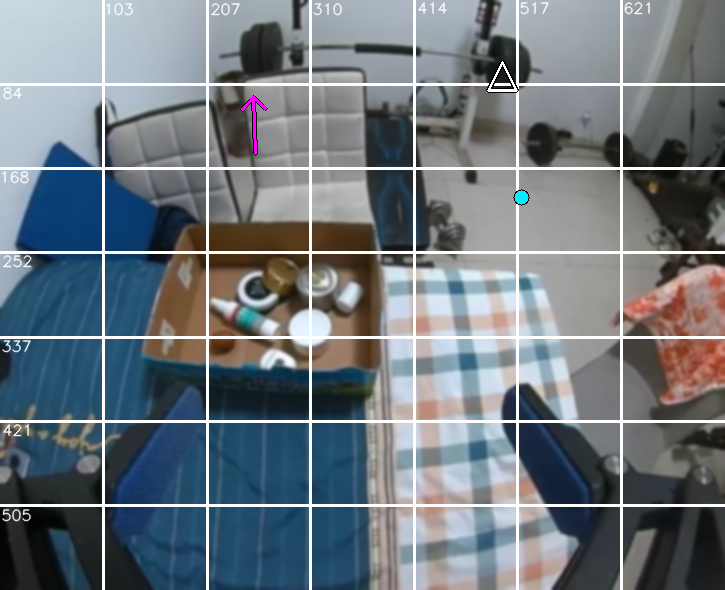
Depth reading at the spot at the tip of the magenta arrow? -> 1.03 metres.
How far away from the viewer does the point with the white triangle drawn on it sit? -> 1.57 metres.
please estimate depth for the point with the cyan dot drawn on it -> 1.98 metres.
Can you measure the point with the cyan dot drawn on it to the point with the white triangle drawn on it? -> 0.73 metres.
